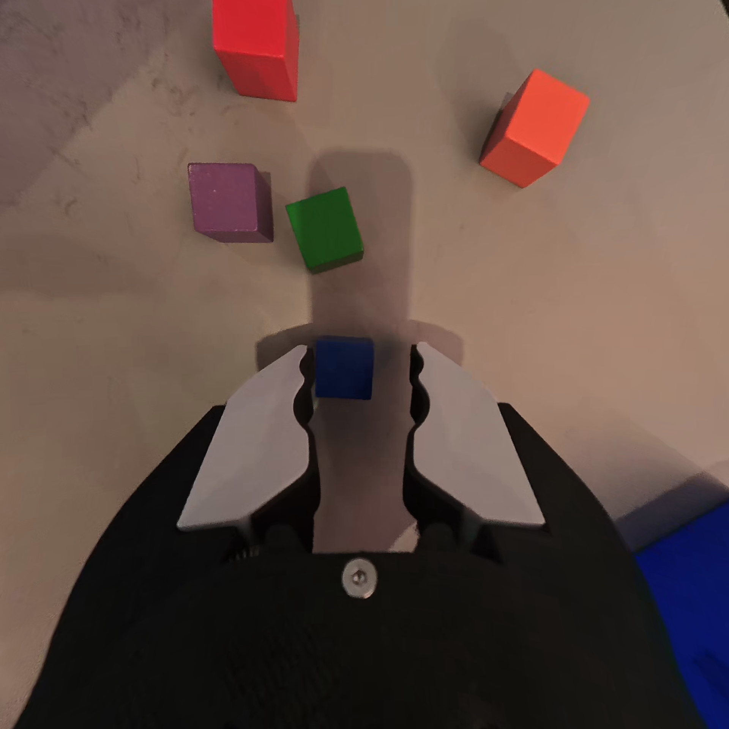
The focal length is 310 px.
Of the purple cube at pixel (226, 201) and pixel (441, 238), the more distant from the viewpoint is pixel (441, 238).
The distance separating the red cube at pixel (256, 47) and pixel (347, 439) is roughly 17 cm.
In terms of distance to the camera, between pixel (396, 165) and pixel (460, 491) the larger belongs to pixel (396, 165).
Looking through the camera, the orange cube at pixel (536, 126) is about 12 cm away.
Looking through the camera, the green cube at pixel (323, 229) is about 12 cm away.
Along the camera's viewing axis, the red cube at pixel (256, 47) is 11 cm out.
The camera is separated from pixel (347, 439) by 17 cm.
